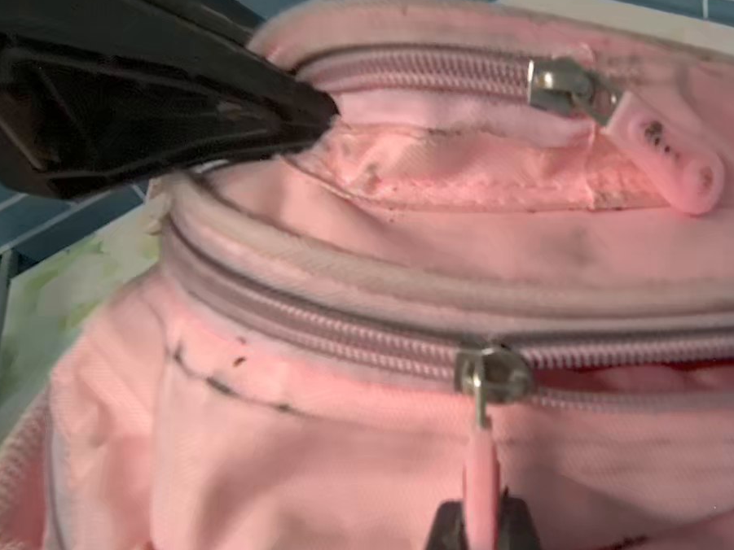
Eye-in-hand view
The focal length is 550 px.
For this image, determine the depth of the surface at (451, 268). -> 10.4 centimeters
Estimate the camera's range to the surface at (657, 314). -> 9.4 centimeters
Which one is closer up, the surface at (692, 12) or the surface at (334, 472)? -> The surface at (334, 472)
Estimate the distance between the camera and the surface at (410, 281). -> 10.2 centimeters
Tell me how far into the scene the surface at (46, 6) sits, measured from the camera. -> 10.1 centimeters
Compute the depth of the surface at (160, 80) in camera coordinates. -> 11.4 centimeters
